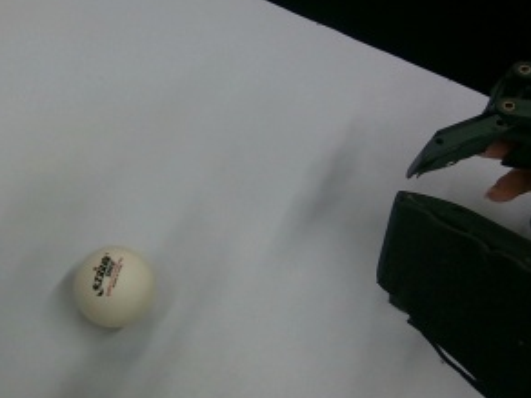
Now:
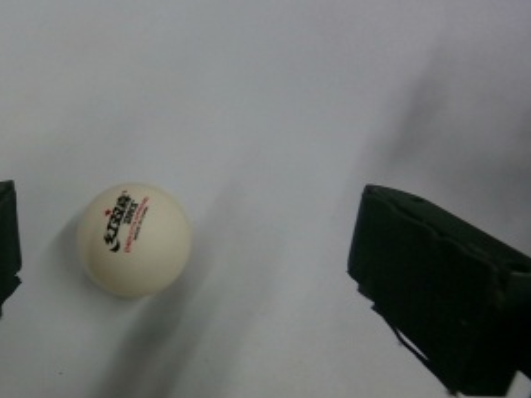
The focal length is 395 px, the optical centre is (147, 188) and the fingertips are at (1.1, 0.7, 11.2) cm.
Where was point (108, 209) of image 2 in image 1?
[95, 266]
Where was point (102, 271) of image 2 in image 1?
[91, 309]
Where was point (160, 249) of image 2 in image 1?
[131, 294]
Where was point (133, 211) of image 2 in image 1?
[112, 268]
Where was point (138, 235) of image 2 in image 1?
[116, 284]
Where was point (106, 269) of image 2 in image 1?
[94, 308]
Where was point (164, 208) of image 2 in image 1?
[134, 264]
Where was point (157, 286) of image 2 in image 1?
[129, 320]
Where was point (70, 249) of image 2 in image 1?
[69, 292]
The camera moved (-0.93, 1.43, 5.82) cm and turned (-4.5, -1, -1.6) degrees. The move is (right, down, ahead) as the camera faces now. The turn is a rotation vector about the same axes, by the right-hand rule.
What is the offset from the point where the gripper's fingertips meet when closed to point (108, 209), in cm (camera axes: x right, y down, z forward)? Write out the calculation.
Match in image 1: (95, 266)
Lens distortion: small
Without the rotation = (95, 266) rotated by (4.5, 1, 1.6) degrees = (101, 233)
Disparity in y = 233 - 209 = 24 px
Pixels from centre = 233 - 188 = 45 px
Depth = (focal length * move down - pixels from centre * move ahead) / disparity = (395 * 1.43 - 45 * 5.82) / 24 = (564.85 - 261.9) / 24 = 302.95 / 24 = 12.6 cm
Right of the camera = (x - centre x) * depth / focal length = (108 - 147) * 12.6 / 395 = -1.2 cm
Down from the camera = (y - centre y) * depth / focal length = (209 - 188) * 12.6 / 395 = 0.7 cm
From the fingertips = (right, down, depth) - fingertips = (-1.2, 0.7, 12.6) - (1.1, 0.7, 11.2) = (-2.3, 0.0, 1.4) cm
Would closing now pinch that exact spot? maybe
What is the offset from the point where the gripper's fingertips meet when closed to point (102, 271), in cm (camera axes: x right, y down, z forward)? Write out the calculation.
Match in image 1: (91, 309)
Lens distortion: small
Without the rotation = (91, 309) rotated by (4.5, 1, 1.6) degrees = (96, 274)
Disparity in x = 96 - 102 = -6 px, too small to triangulate
Estimated depth ≈ 12.4 cm
Right of the camera = (x - centre x) * depth / focal length = (102 - 147) * 12.4 / 395 = -1.4 cm
Down from the camera = (y - centre y) * depth / focal length = (271 - 188) * 12.4 / 395 = 2.6 cm
From the fingertips = (right, down, depth) - fingertips = (-1.4, 2.6, 12.4) - (1.1, 0.7, 11.2) = (-2.5, 1.9, 1.2) cm
Would closing now pinch that exact spot? no
